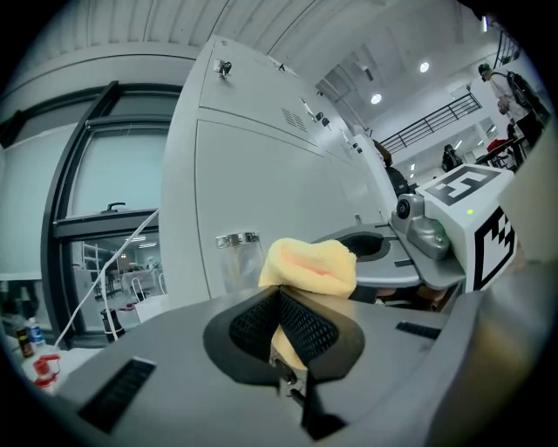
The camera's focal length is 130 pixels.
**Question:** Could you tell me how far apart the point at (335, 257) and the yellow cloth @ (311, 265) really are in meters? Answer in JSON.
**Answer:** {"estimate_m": 0.016}

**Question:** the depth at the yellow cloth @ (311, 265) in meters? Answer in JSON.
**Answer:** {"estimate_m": 0.079}

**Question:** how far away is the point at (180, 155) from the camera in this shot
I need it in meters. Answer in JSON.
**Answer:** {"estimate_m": 0.105}

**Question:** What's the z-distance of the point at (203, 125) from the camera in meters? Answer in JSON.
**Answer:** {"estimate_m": 0.128}

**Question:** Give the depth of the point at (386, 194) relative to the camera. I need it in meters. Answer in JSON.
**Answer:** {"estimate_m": 0.684}

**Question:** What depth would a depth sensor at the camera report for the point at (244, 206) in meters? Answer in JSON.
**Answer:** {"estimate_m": 0.134}

